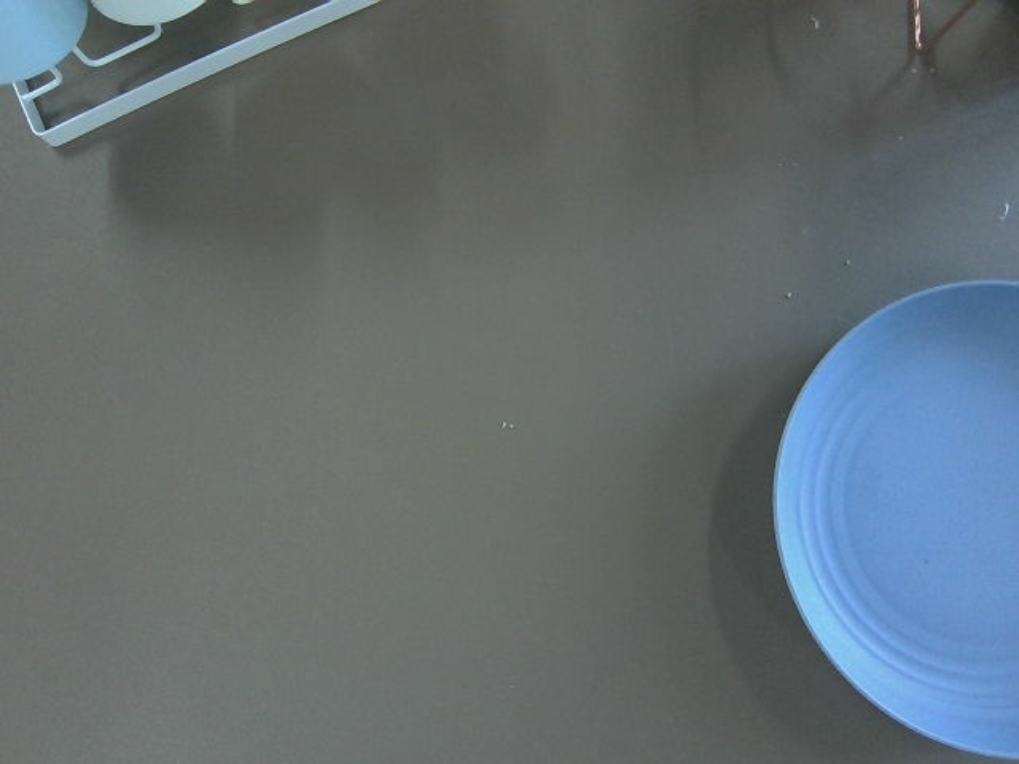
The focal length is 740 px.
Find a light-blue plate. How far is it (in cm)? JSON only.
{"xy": [924, 511], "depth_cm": 37.5}
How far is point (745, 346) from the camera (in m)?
0.39
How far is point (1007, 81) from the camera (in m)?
0.41
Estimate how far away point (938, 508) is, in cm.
37.5
